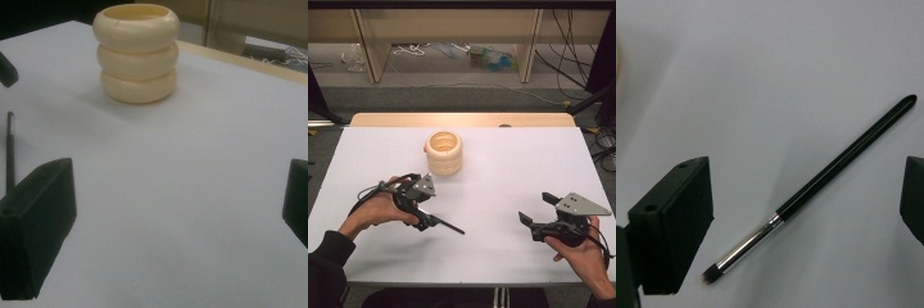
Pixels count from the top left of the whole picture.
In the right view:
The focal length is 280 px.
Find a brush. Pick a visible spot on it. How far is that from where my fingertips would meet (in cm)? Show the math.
Where the fingertips would meet: at (808, 172), depth ≈ 11.4 cm
Brush: at (815, 188), depth ≈ 14.9 cm
Ahead = object depth - fingertip depth = 14.9 - 11.4 = 3.5 cm
Right of the fingertips ≈ 0.7 cm
Down from the fingertips ≈ 1.1 cm
Straight-line distance = √(ahead² + right² + down²) = √(3.5² + 0.7² + 1.1²) = 3.7 cm
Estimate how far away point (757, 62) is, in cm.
17.8
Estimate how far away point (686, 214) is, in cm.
7.7
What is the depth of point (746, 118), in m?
0.17
